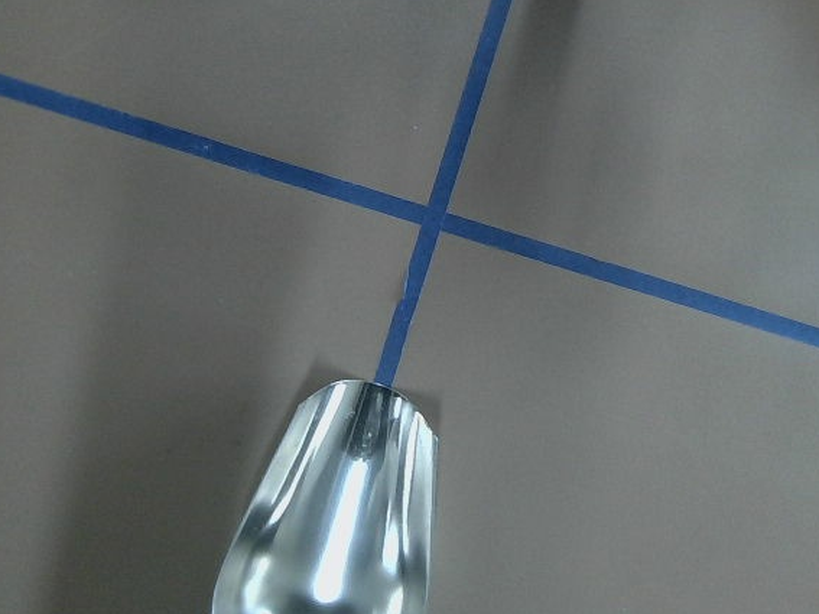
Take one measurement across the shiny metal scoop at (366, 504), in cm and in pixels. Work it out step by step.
Physical span ≈ 8.8 cm
Edge pixels: (254, 497), (432, 509)
Span in pixels = √((432 - 254)² + (509 - 497)²) = 178 px
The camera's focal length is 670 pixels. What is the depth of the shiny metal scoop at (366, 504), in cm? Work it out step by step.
Depth = focal length · physical span / span in pixels = 670 · 8.8 / 178 = 33.1 cm
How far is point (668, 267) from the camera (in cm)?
35.2
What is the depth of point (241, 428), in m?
0.34
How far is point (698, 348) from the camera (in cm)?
35.6
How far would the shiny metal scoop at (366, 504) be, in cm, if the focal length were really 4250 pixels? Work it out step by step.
Depth = focal length · physical span / span in pixels = 4250 · 8.8 / 178 = 210.1 cm
